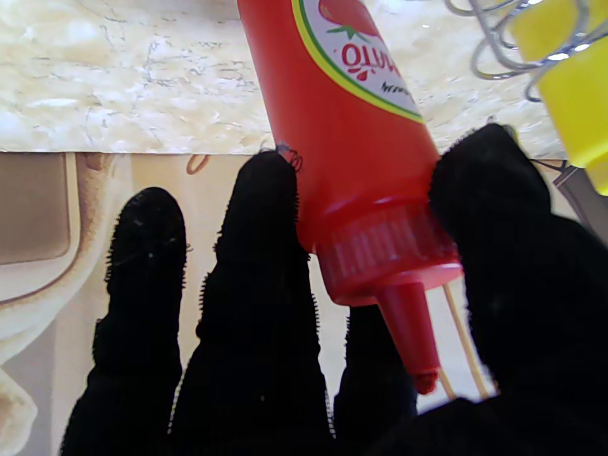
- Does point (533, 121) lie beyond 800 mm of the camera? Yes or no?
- no
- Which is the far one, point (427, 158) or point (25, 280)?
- Point (25, 280).
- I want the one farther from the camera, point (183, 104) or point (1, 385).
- Point (183, 104) is more distant.
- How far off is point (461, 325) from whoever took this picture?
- That's 379 mm.
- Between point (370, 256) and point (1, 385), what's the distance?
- 230 mm or so.
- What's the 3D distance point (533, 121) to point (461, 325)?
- My estimate is 271 mm.
